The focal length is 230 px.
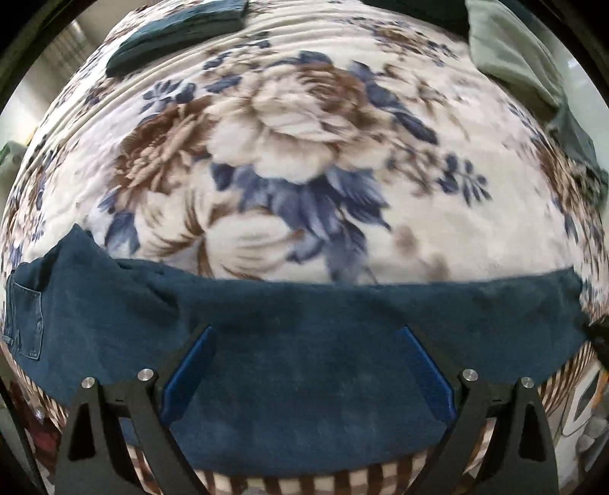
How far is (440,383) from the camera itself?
0.07 meters

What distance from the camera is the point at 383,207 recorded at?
0.19 metres

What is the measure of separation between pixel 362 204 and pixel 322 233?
0.04m

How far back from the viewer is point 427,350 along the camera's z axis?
0.09 m

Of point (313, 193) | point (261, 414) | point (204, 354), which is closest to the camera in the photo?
point (204, 354)

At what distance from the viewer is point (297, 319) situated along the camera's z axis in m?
0.15

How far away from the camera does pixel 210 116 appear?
8.19 inches

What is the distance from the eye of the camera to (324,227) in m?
0.18

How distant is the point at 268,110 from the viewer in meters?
0.21

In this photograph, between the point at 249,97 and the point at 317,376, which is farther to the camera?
the point at 249,97

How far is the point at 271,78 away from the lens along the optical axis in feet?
0.72

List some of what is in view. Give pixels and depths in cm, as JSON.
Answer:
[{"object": "floral blanket", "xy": [305, 126], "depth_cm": 20.2}]

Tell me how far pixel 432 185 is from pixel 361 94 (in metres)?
0.13

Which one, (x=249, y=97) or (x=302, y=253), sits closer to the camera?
(x=302, y=253)

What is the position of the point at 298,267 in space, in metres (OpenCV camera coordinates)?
(-0.006, 0.007, 0.176)

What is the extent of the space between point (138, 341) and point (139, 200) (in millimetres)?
137

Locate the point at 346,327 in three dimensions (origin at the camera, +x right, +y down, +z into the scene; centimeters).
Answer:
(2.7, 4.7, 15.4)

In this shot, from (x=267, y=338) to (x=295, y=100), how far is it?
9.15 inches
